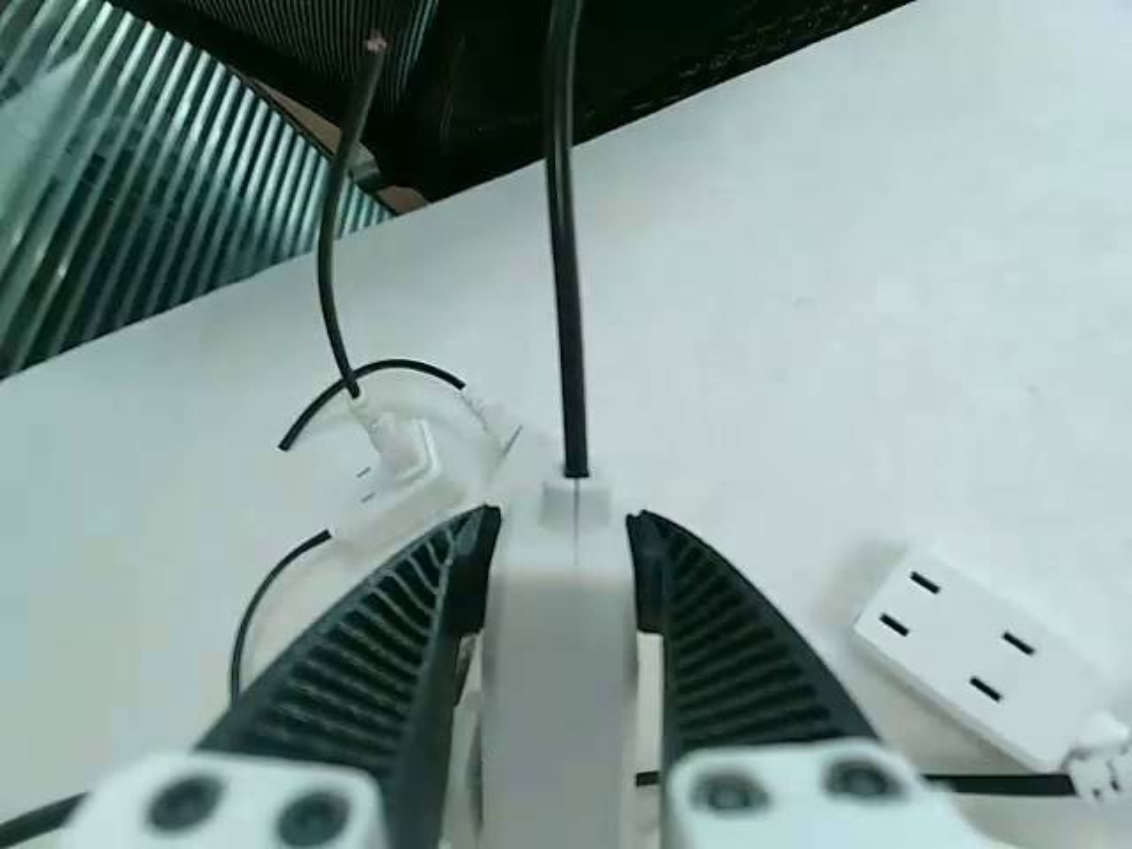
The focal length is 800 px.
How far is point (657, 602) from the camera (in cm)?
11.7
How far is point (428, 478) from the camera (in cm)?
28.1
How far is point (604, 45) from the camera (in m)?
0.464
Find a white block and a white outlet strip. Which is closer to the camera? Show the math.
White block: at (554, 655), depth: about 11.5 cm
White outlet strip: at (984, 651), depth: about 17.9 cm
Comparison: 11.5 < 17.9
Answer: white block
